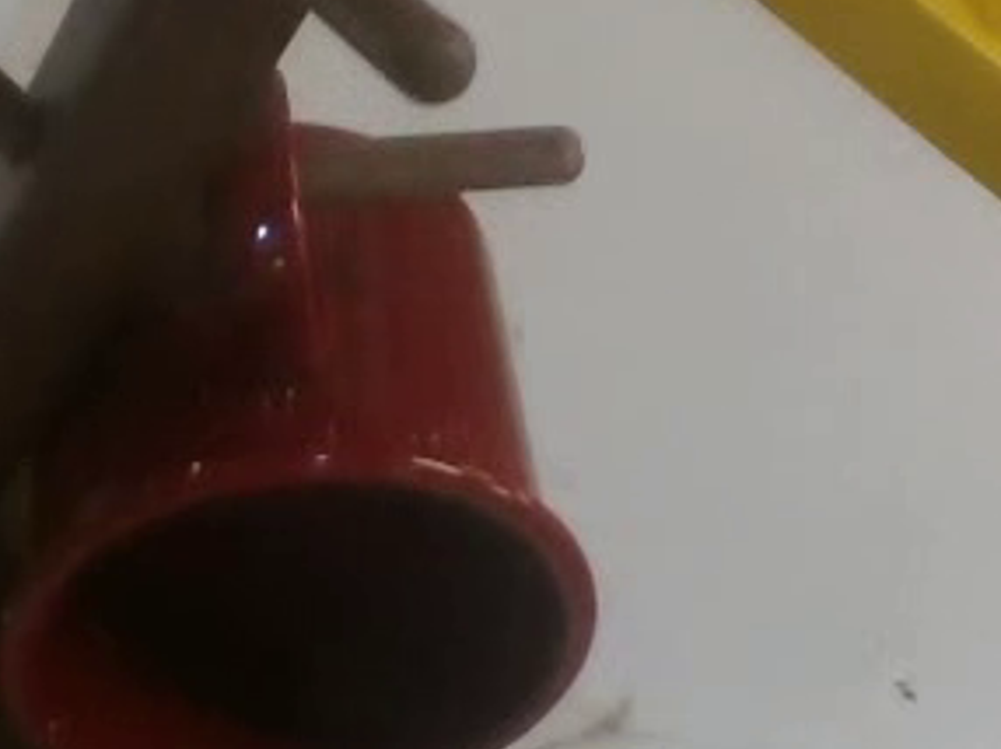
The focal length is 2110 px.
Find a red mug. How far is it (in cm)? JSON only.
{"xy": [302, 582], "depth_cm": 40.2}
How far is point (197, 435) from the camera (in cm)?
32.4
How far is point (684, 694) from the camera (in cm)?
51.5
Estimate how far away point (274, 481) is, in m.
0.318
